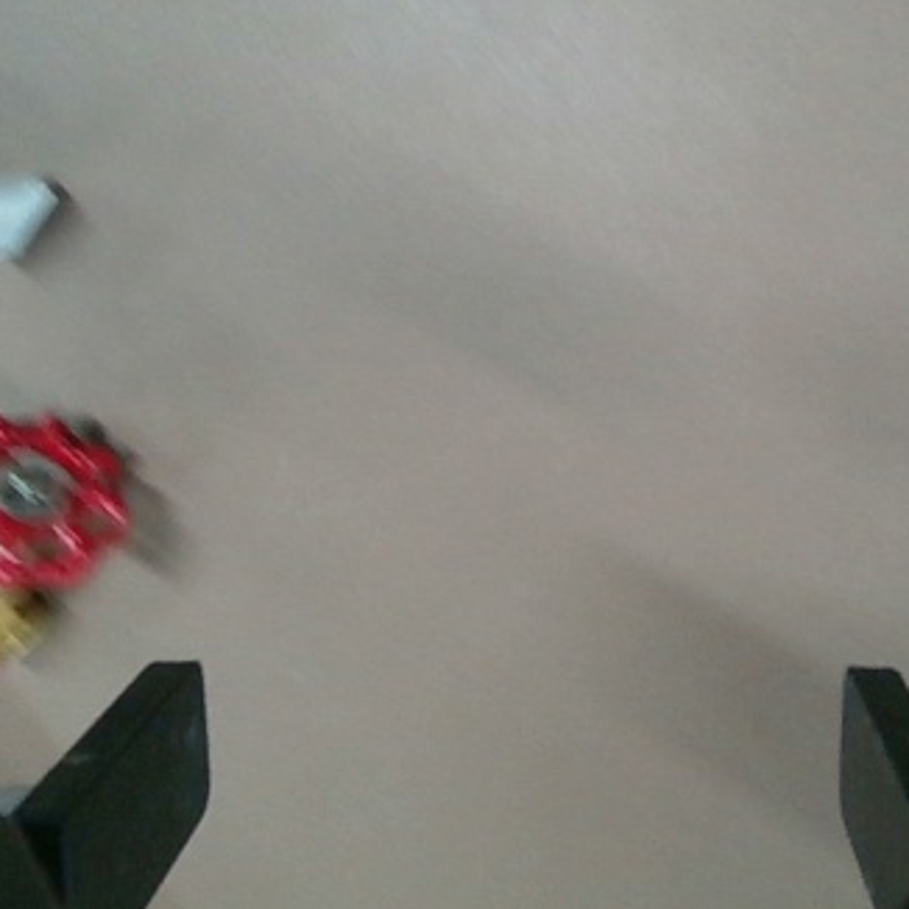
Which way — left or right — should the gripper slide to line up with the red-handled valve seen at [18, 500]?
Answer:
left
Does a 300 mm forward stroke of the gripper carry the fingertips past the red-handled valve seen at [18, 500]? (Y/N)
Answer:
Y
